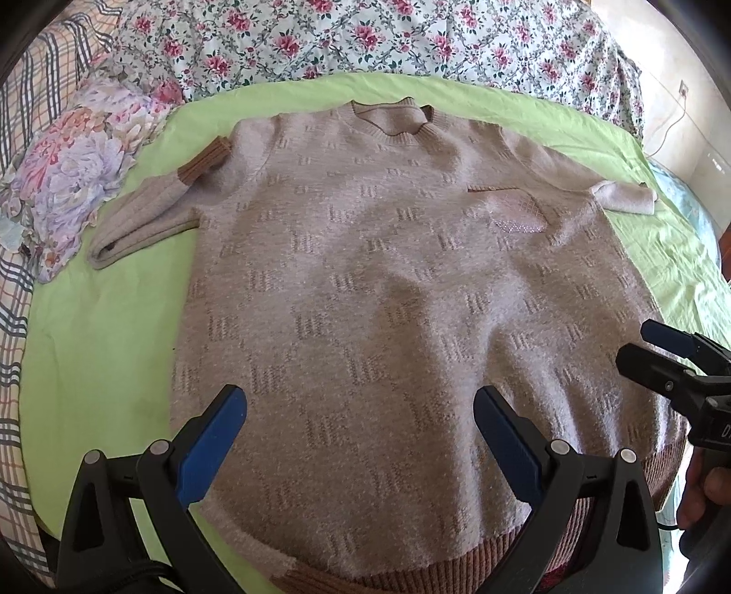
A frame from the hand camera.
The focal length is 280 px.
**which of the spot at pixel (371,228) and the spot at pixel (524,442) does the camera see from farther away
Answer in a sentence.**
Measured from the camera, the farther of the spot at pixel (371,228) and the spot at pixel (524,442) is the spot at pixel (371,228).

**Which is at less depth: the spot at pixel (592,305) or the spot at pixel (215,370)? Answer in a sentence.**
Of the two, the spot at pixel (592,305) and the spot at pixel (215,370), the one nearest the camera is the spot at pixel (215,370).

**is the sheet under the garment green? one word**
Yes

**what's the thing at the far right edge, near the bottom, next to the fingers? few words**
a black handheld gripper

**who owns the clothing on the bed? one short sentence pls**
I can't tell who owns it from the photo.

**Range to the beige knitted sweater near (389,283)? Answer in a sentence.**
Along the camera's viewing axis, the beige knitted sweater near (389,283) is 0.21 metres out.

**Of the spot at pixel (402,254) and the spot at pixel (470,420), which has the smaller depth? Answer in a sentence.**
For the spot at pixel (402,254) versus the spot at pixel (470,420), closer to the camera is the spot at pixel (470,420).

